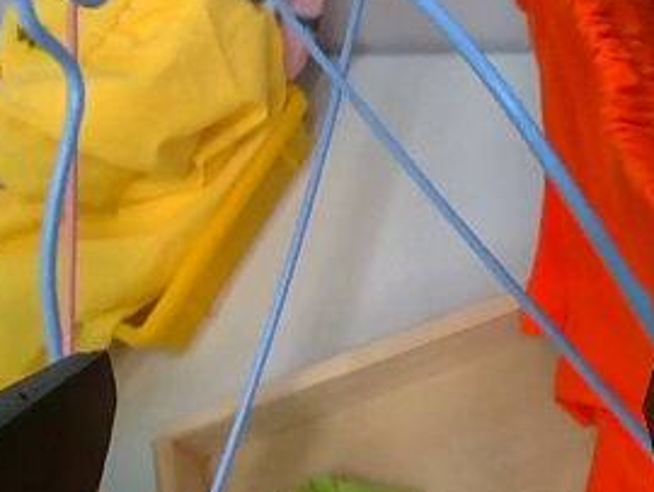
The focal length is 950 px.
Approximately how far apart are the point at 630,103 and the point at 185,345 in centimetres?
57.4

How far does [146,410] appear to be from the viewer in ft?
2.45

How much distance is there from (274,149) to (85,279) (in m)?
0.18

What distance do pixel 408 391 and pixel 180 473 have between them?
17.2 cm

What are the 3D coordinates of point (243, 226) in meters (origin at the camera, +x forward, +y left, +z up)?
(0.782, 0.073, 0.014)

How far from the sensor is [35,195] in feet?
2.39

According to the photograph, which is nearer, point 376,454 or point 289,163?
point 376,454

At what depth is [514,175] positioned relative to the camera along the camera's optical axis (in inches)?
29.18

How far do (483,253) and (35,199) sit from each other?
0.36 metres

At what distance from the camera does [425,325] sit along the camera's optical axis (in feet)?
2.10

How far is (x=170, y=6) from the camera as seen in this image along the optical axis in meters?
0.74

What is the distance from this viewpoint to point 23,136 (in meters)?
0.69

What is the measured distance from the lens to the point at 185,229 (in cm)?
72.5

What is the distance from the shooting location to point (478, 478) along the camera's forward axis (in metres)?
0.61

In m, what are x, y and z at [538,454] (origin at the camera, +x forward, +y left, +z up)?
(0.605, -0.138, -0.140)

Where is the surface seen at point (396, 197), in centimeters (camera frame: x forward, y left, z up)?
(77.3, -5.4, 3.8)

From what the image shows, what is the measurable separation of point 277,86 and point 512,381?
0.31 m

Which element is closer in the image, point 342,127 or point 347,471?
point 347,471

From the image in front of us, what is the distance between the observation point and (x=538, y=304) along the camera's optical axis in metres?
0.61

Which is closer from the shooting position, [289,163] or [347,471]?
[347,471]

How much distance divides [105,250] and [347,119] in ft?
0.82
